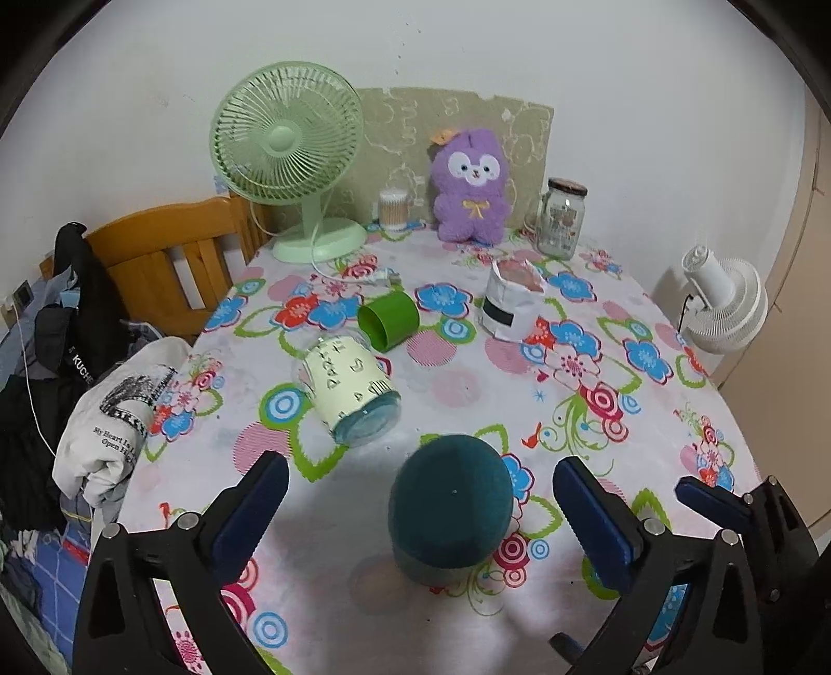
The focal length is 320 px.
[request] the white bag how wide
(Unit: cm)
[reply] 6.3 centimeters
[request] What is the Euclidean distance between the wooden chair at column 172, row 260 and the green cup at column 388, row 320? (Unit: cm)
[reply] 67.9 centimeters
[request] What's the distance from my viewpoint to the dark teal cup at column 451, row 507? (Unit: cm)
[reply] 11.6 centimeters
